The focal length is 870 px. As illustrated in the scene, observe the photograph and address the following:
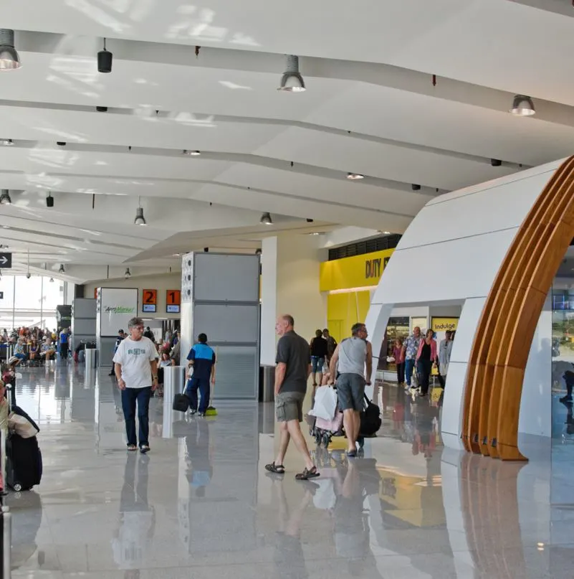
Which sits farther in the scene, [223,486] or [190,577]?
[223,486]

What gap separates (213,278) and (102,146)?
618 centimetres

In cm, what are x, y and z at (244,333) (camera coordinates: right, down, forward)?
(-94, 99, 1936)

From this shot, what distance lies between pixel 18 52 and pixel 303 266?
1761 centimetres

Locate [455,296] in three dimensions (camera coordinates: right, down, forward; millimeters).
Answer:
(2478, 105, 12812)

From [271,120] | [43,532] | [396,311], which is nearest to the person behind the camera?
[43,532]

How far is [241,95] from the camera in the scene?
389 inches

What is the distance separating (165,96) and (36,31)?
1785mm

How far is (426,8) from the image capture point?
283 inches

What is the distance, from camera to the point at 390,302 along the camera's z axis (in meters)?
14.8

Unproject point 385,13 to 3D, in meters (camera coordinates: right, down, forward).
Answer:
(0.84, -2.32, 7.35)

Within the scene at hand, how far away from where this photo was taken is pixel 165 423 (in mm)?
14594

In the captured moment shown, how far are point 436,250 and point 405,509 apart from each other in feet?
22.2

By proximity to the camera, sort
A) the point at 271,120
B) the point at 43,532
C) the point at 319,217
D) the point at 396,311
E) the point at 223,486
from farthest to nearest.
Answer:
the point at 396,311 > the point at 319,217 > the point at 271,120 > the point at 223,486 > the point at 43,532

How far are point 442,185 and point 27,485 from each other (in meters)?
8.88

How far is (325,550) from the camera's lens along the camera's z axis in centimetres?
621

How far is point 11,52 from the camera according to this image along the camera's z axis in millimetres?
7691

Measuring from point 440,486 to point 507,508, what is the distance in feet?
3.77

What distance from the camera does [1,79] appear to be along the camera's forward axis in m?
9.34

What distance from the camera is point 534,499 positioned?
8352 millimetres

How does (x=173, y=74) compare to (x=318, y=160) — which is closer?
(x=173, y=74)

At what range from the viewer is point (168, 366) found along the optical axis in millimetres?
18906

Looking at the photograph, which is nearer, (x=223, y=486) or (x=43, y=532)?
(x=43, y=532)
